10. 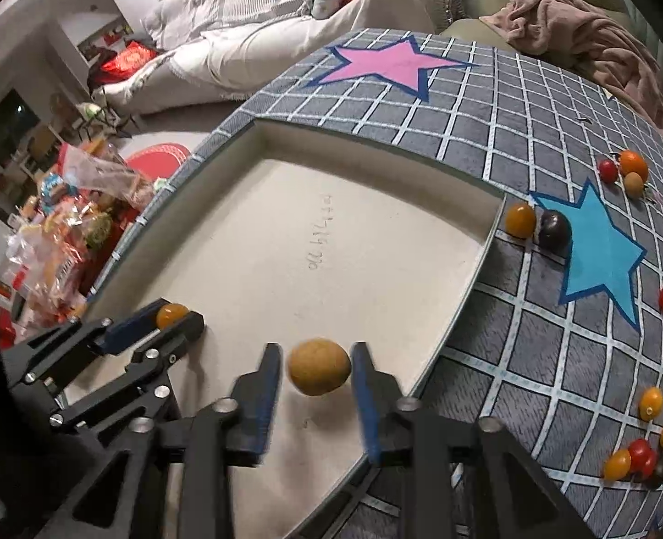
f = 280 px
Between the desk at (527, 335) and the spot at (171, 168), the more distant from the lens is the spot at (171, 168).
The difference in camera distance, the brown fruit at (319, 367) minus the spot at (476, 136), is -10 cm.
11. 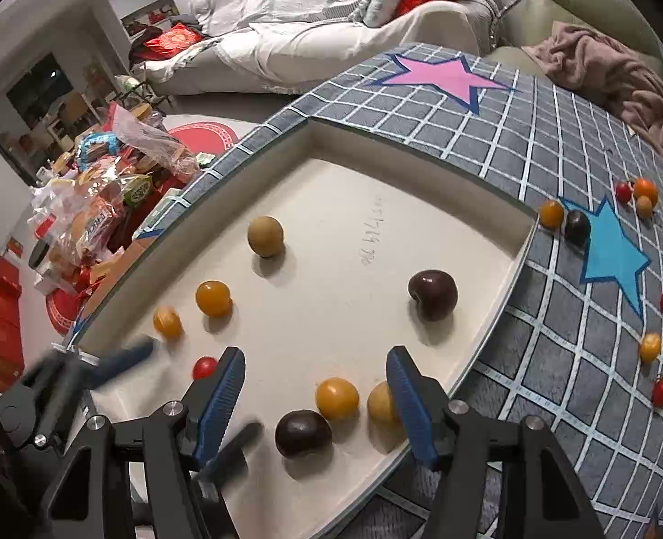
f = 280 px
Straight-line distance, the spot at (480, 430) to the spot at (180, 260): 22 cm.
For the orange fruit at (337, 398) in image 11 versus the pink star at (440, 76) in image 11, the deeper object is the pink star.
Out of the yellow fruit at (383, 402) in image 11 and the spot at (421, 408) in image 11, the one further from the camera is the yellow fruit at (383, 402) in image 11.
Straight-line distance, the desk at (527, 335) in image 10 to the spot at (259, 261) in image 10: 17 cm.
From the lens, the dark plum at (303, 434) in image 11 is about 11 cm away.
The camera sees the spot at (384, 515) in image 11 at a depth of 10 cm.
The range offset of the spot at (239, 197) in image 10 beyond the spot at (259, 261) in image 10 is 3 cm.
